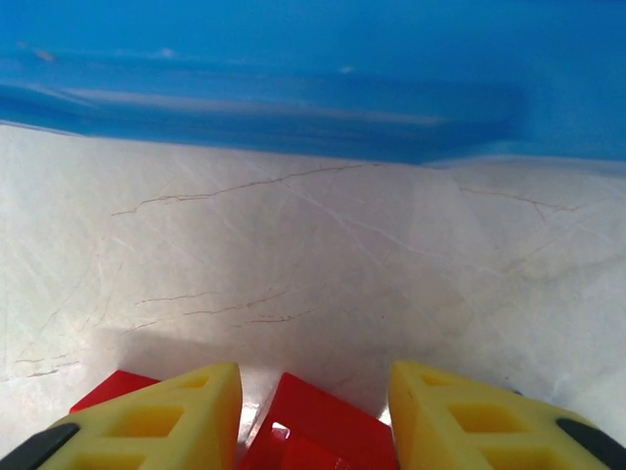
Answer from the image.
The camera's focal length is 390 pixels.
The tray at 294,88 has a depth from the camera of 4.1 cm.
The surface at 69,359 is at a depth of 11.2 cm.
Looking through the camera, the red brick at 315,439 is about 8.3 cm away.
Between the surface at 97,155 and the surface at 542,430, the object deeper in the scene is the surface at 97,155.
